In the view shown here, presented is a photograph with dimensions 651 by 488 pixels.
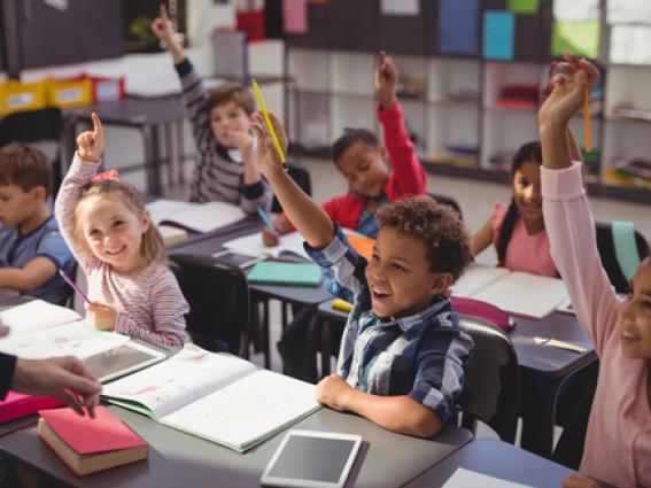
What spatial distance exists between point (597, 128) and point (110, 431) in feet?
18.4

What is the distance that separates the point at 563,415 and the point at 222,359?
1.04 metres

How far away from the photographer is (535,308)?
2.59m

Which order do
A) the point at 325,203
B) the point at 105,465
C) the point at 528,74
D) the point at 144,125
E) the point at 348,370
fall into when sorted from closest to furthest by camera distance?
the point at 105,465 < the point at 348,370 < the point at 325,203 < the point at 144,125 < the point at 528,74

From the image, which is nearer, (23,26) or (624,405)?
(624,405)

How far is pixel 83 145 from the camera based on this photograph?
2.46 metres

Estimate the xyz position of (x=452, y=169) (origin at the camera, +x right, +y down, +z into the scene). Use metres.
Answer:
(0.99, -0.58, 7.16)

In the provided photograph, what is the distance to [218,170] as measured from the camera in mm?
3803

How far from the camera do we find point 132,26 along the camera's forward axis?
6832 millimetres

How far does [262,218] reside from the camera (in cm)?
350

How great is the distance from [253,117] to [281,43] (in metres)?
6.13

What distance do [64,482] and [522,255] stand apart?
182 centimetres

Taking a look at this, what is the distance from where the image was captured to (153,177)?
251 inches

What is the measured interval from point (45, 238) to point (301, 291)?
0.86 m

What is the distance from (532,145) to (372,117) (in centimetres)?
498

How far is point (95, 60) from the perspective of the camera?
21.3 feet

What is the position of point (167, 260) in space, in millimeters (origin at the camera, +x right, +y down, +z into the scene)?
(-458, 46, 2657)

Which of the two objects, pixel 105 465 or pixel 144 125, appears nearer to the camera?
pixel 105 465

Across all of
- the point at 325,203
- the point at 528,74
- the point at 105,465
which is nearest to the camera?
the point at 105,465

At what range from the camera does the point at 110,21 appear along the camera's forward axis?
6.50 m

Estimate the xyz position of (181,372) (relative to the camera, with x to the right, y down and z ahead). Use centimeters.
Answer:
(-31, 28, 201)

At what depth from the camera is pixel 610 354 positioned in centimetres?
172

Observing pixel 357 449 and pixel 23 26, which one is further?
pixel 23 26
